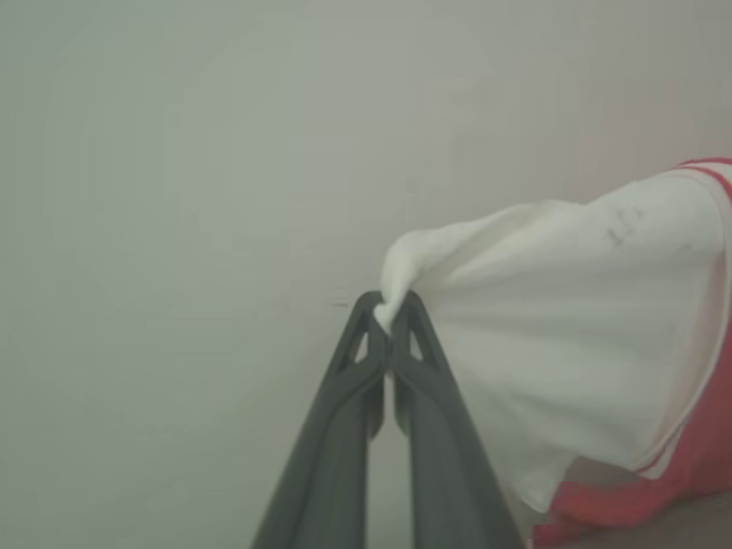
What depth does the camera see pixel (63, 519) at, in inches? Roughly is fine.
It's about 15 in away.
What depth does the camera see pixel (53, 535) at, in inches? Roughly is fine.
It's about 15 in away.
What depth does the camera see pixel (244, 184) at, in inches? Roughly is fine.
It's about 11 in away.
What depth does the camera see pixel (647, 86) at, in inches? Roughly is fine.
It's about 10 in away.
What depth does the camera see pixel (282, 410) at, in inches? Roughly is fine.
It's about 14 in away.
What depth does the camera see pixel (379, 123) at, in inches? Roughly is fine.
It's about 11 in away.
